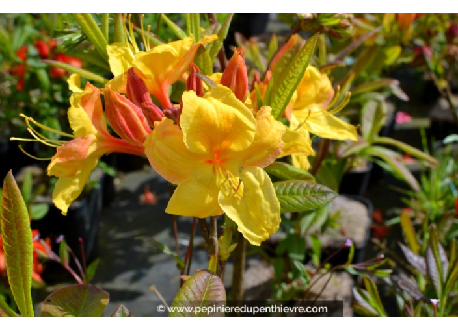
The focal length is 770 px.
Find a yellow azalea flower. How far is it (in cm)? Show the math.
Location: (220, 161)
Endpoints: (183, 94), (269, 235)
Apparent span = √((269 - 183)² + (235 - 94)²) = 165 px
Real span ≈ 7.2 cm
Depth = focal length × real span / apparent span = 770 × 7.2 / 165 = 33.6 cm
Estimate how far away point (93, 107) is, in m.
0.349
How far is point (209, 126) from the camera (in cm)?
32.3
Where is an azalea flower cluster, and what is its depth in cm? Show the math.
Location: (193, 131)
Endpoints: (24, 115), (354, 139)
Apparent span = √((354 - 24)² + (139 - 115)²) = 331 px
Real span ≈ 14.6 cm
Depth = focal length × real span / apparent span = 770 × 14.6 / 331 = 34.0 cm
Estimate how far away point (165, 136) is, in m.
0.323
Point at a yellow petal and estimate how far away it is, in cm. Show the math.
Location: (254, 206)
Endpoints: (250, 167), (257, 245)
Apparent span = √((257 - 250)² + (245 - 167)²) = 78 px
Real span ≈ 3.5 cm
Depth = focal length × real span / apparent span = 770 × 3.5 / 78 = 34.6 cm
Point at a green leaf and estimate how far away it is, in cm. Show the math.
Location: (290, 74)
Endpoints: (272, 114), (316, 34)
Apparent span = √((316 - 272)² + (114 - 34)²) = 91 px
Real span ≈ 4.2 cm
Depth = focal length × real span / apparent span = 770 × 4.2 / 91 = 35.5 cm
